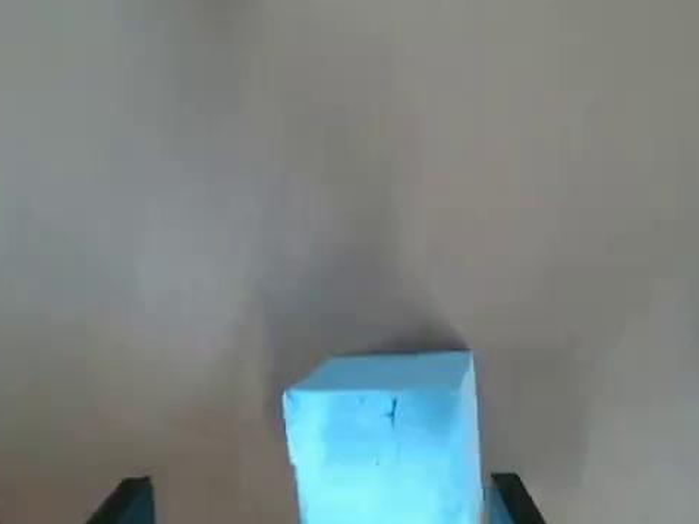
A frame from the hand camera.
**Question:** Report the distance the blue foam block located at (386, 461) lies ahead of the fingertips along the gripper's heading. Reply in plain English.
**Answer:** 1.0 inches along the approach axis.

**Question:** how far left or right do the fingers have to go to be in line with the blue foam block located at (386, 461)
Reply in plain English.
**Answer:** Estimate: 0.7 inches to the right.

